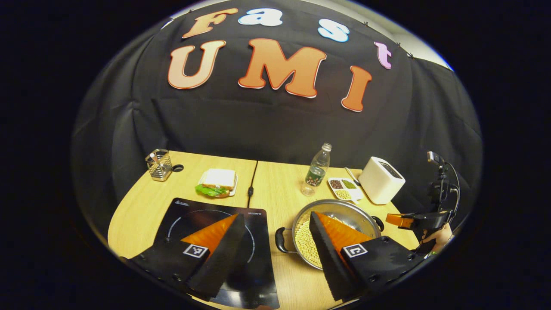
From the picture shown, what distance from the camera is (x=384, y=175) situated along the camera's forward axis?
43.6 centimetres

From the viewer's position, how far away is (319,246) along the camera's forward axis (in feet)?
0.306

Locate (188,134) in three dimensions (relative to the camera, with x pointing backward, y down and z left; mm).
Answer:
(-594, -126, 438)

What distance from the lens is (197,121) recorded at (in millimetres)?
562

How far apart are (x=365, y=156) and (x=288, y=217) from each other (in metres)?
0.738

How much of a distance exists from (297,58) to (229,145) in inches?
21.97

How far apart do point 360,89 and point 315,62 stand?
30.7cm

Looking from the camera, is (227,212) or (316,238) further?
(227,212)

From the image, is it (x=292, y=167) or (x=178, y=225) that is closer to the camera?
(x=178, y=225)

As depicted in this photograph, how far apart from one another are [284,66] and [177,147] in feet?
2.329

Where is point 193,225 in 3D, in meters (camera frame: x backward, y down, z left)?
(-0.246, 0.187, 0.192)

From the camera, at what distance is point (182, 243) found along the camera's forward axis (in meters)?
0.065

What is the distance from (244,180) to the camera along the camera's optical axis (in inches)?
20.48

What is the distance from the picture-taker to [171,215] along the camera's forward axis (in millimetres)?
249

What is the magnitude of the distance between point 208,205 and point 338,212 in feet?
1.253

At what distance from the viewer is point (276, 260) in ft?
0.792

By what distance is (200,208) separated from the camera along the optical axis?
0.995 feet

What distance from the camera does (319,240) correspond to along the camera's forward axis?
97 millimetres

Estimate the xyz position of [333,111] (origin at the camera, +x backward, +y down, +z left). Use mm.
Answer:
(-611, -256, -295)

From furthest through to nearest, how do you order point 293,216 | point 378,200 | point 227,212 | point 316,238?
point 378,200 > point 293,216 > point 227,212 > point 316,238

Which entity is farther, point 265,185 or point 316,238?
point 265,185

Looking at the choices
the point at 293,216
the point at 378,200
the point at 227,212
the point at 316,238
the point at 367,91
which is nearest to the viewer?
the point at 316,238

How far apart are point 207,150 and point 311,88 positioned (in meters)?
0.606
